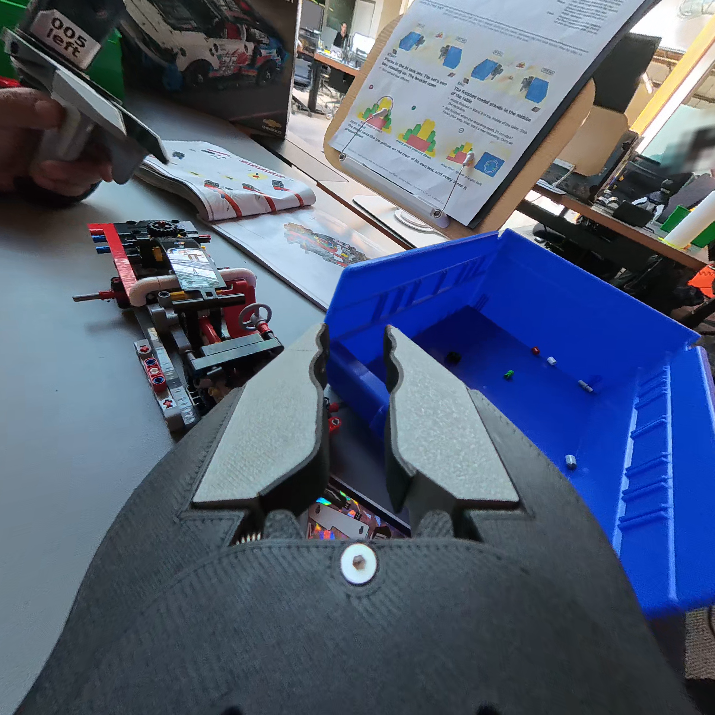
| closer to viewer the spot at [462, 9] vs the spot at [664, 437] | The spot at [664, 437]. |
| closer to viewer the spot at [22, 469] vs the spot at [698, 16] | The spot at [22, 469]. |
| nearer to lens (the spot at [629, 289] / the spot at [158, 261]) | The spot at [158, 261]. |
